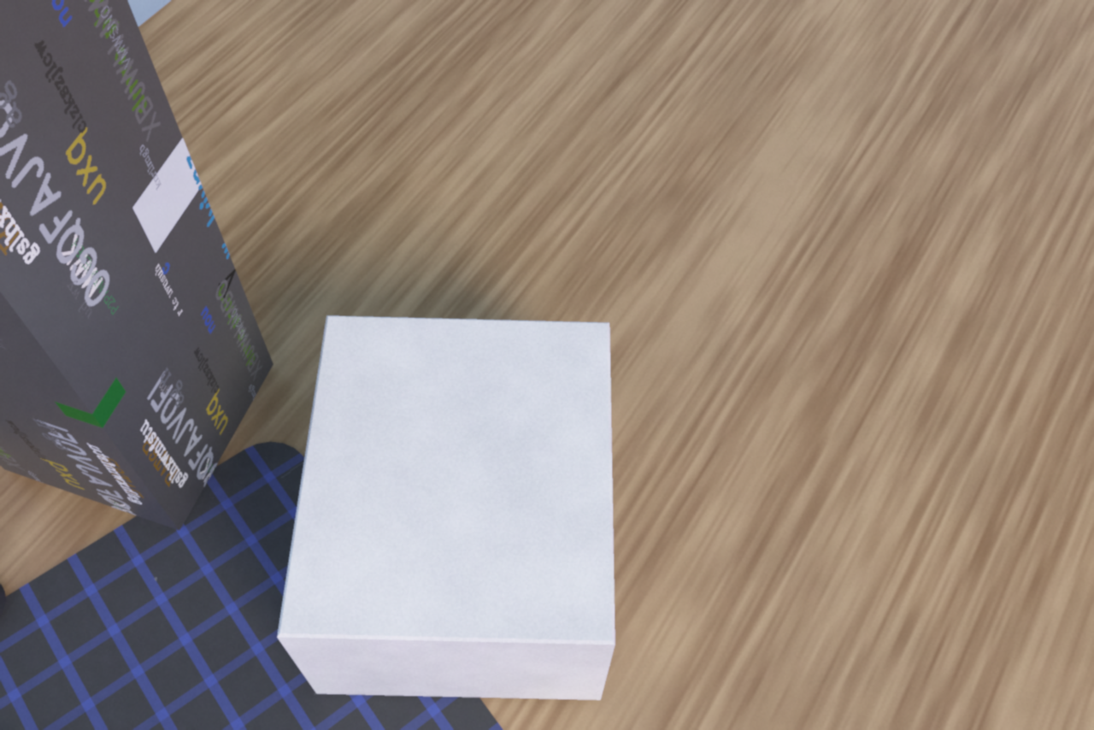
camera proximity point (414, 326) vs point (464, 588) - point (464, 588)
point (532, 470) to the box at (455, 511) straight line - 2.5 centimeters
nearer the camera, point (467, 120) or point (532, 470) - point (532, 470)
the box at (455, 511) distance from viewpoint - 29.7 centimeters
